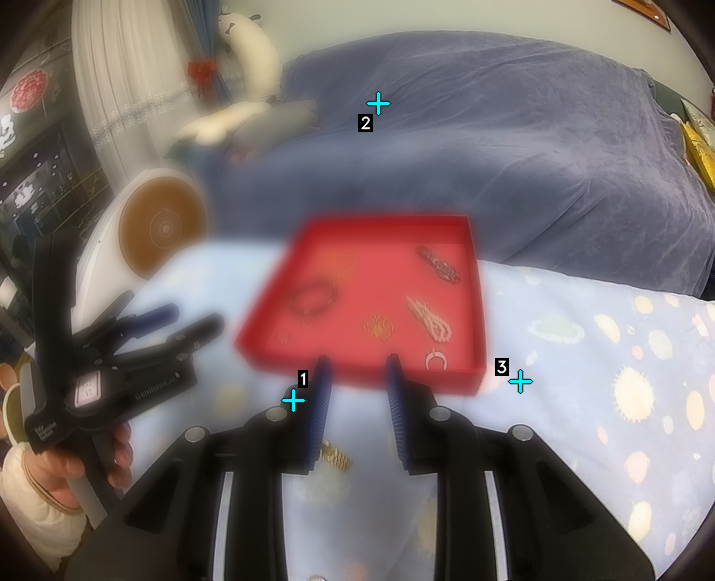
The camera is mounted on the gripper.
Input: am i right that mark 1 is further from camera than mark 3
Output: Nope
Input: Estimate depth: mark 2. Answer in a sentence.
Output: Judging by eye, mark 2 is 100 centimetres from the camera.
